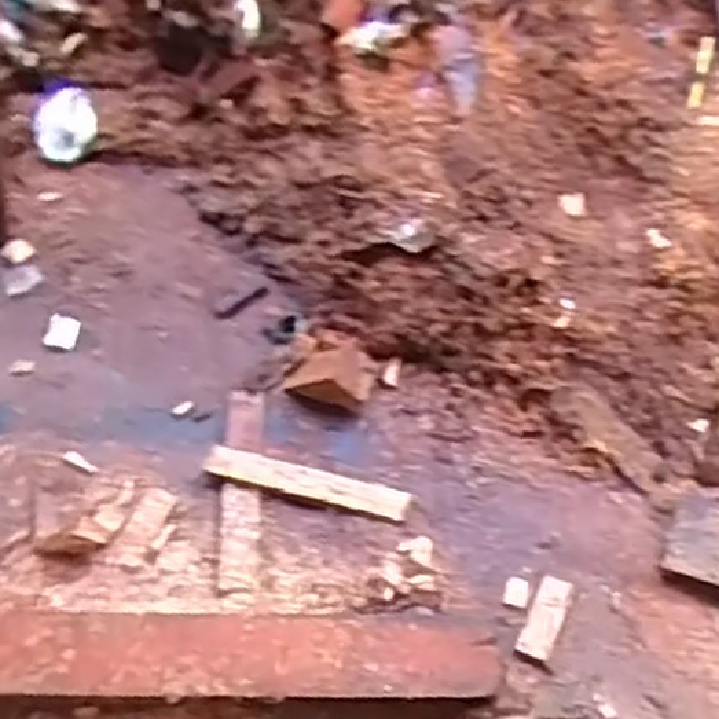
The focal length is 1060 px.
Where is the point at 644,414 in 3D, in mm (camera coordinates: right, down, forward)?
(410, 78, 1503)

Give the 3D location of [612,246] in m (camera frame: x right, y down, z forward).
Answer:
(0.377, -0.168, 1.575)

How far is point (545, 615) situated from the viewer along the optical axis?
4.537 ft

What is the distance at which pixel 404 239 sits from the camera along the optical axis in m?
1.636

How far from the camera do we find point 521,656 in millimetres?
1348

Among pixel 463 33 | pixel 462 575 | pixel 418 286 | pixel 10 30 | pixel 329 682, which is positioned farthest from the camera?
pixel 10 30

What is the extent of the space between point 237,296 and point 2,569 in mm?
561

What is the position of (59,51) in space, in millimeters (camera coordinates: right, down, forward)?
(-534, -549, 2004)

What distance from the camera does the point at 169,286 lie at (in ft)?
5.863

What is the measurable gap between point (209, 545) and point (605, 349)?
0.632m

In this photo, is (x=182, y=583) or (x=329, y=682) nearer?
(x=329, y=682)

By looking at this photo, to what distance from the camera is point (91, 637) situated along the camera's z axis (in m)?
1.340

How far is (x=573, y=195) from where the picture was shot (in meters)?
1.614

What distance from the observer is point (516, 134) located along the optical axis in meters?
1.664

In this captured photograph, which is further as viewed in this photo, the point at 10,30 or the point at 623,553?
the point at 10,30

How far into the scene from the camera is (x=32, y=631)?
134.8cm

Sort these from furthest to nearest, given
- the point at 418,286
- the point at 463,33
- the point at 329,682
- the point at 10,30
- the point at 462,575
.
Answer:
1. the point at 10,30
2. the point at 463,33
3. the point at 418,286
4. the point at 462,575
5. the point at 329,682

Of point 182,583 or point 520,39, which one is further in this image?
point 520,39

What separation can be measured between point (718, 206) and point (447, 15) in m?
0.585

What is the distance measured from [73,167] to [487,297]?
0.866m

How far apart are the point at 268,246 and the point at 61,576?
63.5 cm

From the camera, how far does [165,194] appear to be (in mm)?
1881

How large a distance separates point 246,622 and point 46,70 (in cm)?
116.1
